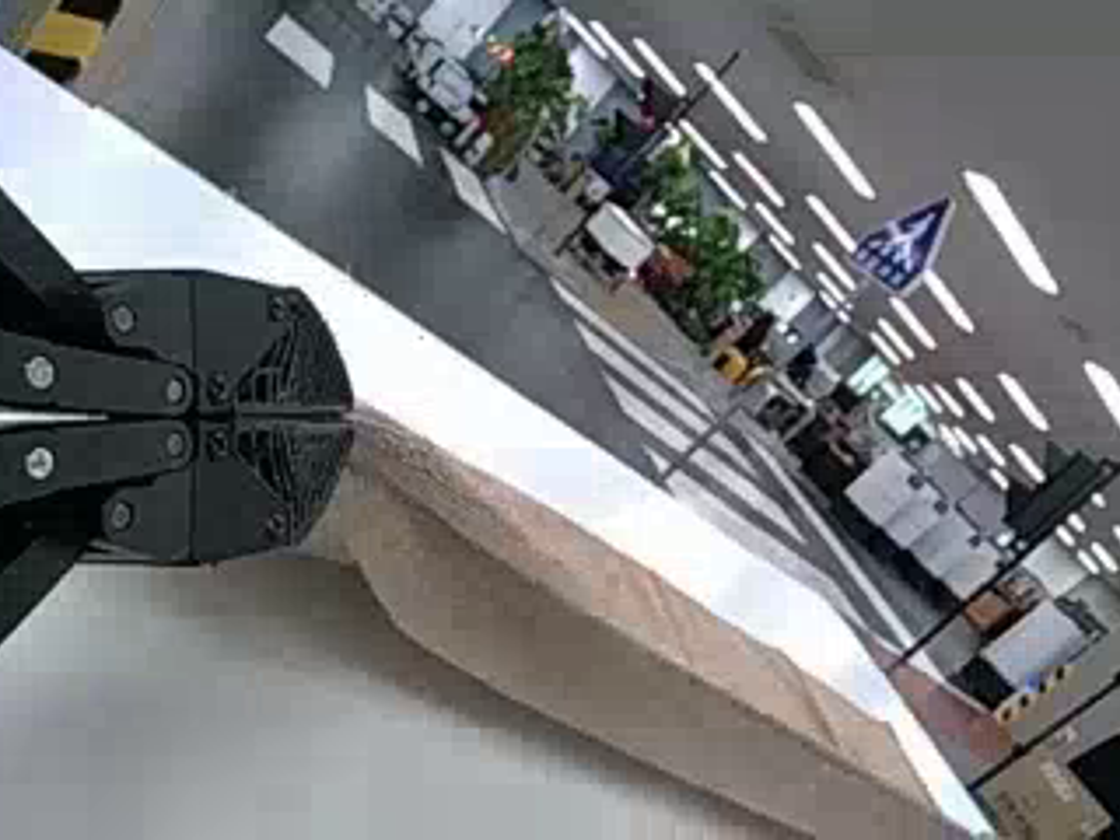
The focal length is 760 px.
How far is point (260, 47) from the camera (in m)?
5.362
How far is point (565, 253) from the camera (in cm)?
786.2
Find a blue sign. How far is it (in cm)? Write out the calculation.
Location: (901, 246)
Edges: (877, 279), (926, 206)
Size in the image = √((926 - 877)² + (279 - 206)²) = 88 px
Actual size ≈ 42.4 cm
Depth = focal length · actual size / size in the image = 760 · 42.4 / 88 = 366.2 cm
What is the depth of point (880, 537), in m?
7.645
